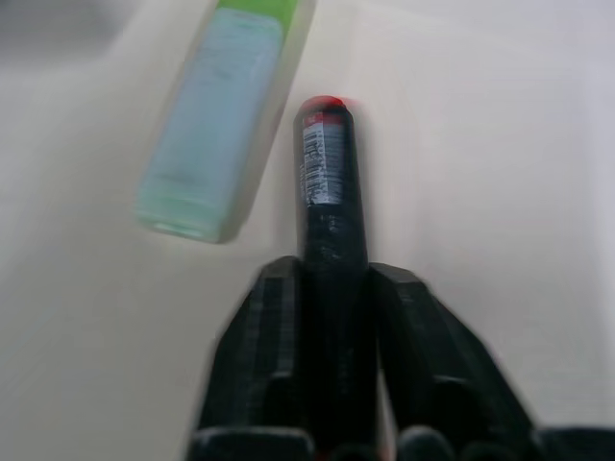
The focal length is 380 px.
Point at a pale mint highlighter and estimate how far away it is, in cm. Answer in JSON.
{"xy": [190, 181], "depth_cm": 10.7}
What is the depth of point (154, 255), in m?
0.108
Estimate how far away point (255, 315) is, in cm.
7.0
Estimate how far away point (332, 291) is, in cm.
8.7
